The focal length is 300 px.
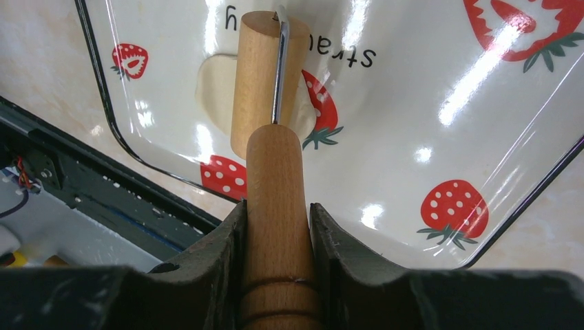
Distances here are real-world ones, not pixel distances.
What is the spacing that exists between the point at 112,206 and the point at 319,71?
36.9cm

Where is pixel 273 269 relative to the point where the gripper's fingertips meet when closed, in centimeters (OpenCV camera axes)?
(-0.2, 1.4, -5.1)

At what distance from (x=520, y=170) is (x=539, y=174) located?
0.035ft

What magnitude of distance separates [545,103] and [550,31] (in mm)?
40

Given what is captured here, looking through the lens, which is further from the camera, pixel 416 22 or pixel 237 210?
pixel 416 22

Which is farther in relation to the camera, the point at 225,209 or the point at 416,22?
the point at 225,209

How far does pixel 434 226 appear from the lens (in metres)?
0.241

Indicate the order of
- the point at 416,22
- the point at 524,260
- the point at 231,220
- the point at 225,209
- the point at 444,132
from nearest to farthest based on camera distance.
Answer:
the point at 231,220
the point at 416,22
the point at 444,132
the point at 524,260
the point at 225,209

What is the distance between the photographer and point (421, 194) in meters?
0.229

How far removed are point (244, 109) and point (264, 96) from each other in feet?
0.059

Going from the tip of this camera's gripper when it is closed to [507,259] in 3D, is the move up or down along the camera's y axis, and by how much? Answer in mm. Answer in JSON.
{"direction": "down", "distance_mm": 54}

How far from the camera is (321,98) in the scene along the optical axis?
215 millimetres

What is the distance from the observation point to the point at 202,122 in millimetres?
268

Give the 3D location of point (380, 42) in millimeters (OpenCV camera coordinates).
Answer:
(54, -76, 180)

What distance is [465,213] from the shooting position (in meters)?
0.224

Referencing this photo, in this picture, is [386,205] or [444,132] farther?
[386,205]

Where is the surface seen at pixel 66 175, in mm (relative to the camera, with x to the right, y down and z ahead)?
(-325, 12, 424)

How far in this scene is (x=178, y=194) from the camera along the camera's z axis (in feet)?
1.162

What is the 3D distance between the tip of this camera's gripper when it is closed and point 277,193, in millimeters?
29

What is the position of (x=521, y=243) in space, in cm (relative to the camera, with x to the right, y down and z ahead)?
(17.4, 5.8, 22.3)

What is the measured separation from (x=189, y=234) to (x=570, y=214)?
14.82 inches

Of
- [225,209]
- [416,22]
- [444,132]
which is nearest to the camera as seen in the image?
[416,22]

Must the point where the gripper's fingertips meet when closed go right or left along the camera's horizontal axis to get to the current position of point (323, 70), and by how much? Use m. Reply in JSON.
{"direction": "right", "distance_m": 0.025}

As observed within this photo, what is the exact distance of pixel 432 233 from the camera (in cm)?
24.5

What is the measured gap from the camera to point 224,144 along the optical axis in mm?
274

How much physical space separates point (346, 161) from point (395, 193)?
0.047 metres

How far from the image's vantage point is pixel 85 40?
27.0cm
